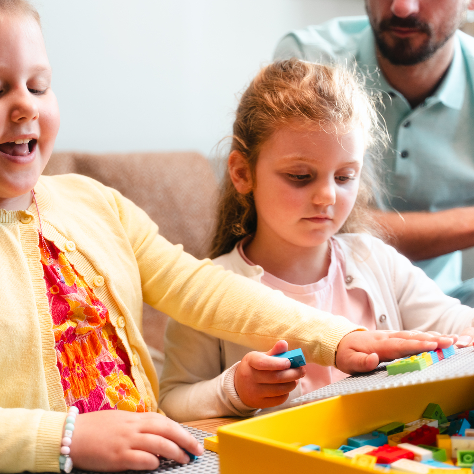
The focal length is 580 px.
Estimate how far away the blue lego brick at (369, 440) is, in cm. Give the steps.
Edges: (347, 440), (387, 438)
True size ≈ 3.8 cm
Apparent size = sqrt((387 - 347)^2 + (440 - 438)^2) = 40 px
Distance from the camera = focal length * true size / apparent size = 580 * 3.8 / 40 = 55.1 cm
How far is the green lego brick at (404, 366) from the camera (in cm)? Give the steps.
Edges: (386, 370), (425, 362)
True size ≈ 3.8 cm
Apparent size = sqrt((425 - 386)^2 + (370 - 362)^2) = 40 px
Distance from the camera = focal length * true size / apparent size = 580 * 3.8 / 40 = 55.1 cm
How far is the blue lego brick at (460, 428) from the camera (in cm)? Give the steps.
Edges: (448, 427), (470, 427)
True size ≈ 2.3 cm
Apparent size = 470 - 448 = 22 px
Distance from the camera = focal length * true size / apparent size = 580 * 2.3 / 22 = 60.6 cm
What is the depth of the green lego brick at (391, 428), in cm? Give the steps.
Edges: (375, 431), (402, 422)
True size ≈ 2.9 cm
Apparent size = sqrt((402 - 375)^2 + (431 - 422)^2) = 28 px
Distance from the camera = focal length * true size / apparent size = 580 * 2.9 / 28 = 60.1 cm
